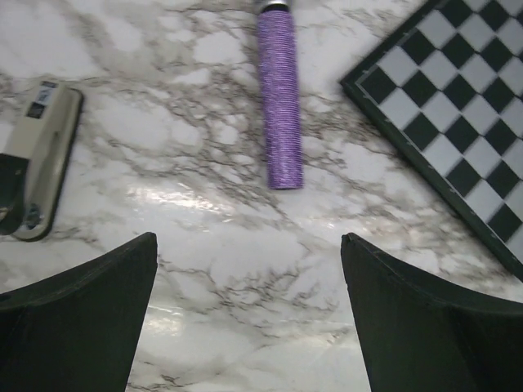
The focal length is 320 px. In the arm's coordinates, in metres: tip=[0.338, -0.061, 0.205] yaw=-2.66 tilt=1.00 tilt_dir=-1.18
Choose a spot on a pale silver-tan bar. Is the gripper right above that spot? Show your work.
Pale silver-tan bar: pixel (41, 156)
Where the gripper would land: (233, 239)
Error right in the image ≈ -0.175 m
Error up in the image ≈ 0.075 m
Image right, in the arm's axes = (cos(yaw), sin(yaw)) = (cos(-2.66), sin(-2.66)) = (-0.886, -0.463)
Image up, in the arm's axes = (-sin(yaw), cos(yaw)) = (0.463, -0.886)
Move = error right * image right + error up * image up = -0.175 * (-0.886, -0.463) + 0.075 * (0.463, -0.886) = (0.190, 0.015) m
Target = tip + move = (0.338, -0.061) + (0.190, 0.015) = (0.528, -0.046) m
Distance to move = sqrt(0.190^2 + 0.015^2) = 0.191 m
Lined up (within 0.02 m)? 0.191 >= 0.02, so no
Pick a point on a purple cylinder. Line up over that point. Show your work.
Purple cylinder: pixel (279, 98)
Where the gripper would land: (233, 239)
Error right in the image ≈ 0.044 m
Error up in the image ≈ 0.140 m
Image right, in the arm's axes = (cos(yaw), sin(yaw)) = (cos(-2.66), sin(-2.66)) = (-0.886, -0.463)
Image up, in the arm's axes = (-sin(yaw), cos(yaw)) = (0.463, -0.886)
Move = error right * image right + error up * image up = 0.044 * (-0.886, -0.463) + 0.140 * (0.463, -0.886) = (0.026, -0.144) m
Target = tip + move = (0.338, -0.061) + (0.026, -0.144) = (0.364, -0.205) m
Distance to move = sqrt(0.026^2 + (-0.144)^2) = 0.146 m
Lined up before the move (within 0.02 m)? 0.146 >= 0.02, so no
